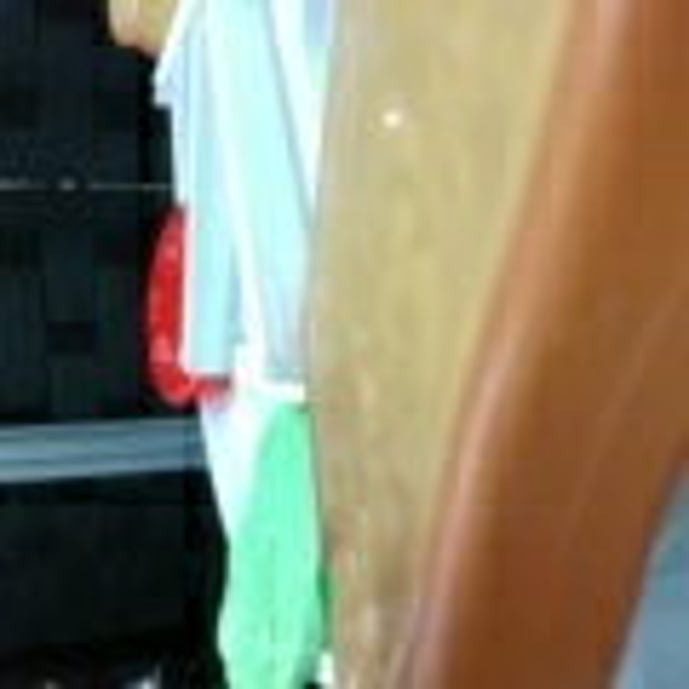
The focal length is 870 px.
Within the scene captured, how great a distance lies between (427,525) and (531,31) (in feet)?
0.093

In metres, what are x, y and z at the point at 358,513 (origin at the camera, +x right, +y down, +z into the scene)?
(-0.001, 0.012, 0.073)

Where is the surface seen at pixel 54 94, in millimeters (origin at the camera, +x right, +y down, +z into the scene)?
(-215, -187, 596)

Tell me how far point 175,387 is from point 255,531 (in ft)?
0.309

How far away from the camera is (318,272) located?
104 millimetres

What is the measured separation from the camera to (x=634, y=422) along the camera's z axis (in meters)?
0.043

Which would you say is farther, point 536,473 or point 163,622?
point 163,622

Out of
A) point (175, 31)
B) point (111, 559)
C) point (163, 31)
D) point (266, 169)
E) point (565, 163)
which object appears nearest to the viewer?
point (565, 163)

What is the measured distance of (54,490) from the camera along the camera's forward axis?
0.749 metres

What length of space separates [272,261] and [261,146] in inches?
0.90

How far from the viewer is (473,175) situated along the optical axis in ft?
0.154

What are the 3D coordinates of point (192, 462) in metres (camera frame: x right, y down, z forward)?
(-0.115, 0.058, 0.555)

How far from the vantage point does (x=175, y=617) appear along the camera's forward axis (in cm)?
84.4

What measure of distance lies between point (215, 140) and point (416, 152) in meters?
0.136

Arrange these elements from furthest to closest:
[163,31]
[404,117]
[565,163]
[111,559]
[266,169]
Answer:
[111,559], [163,31], [266,169], [404,117], [565,163]

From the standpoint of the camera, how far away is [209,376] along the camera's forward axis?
0.252 meters

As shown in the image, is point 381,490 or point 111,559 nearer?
point 381,490

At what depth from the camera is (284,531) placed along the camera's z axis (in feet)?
0.546

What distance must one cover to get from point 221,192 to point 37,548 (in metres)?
0.670

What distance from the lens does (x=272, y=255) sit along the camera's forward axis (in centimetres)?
13.5

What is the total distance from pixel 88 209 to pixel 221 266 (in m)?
0.484

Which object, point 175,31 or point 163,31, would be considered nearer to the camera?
point 175,31

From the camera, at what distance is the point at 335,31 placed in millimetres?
101
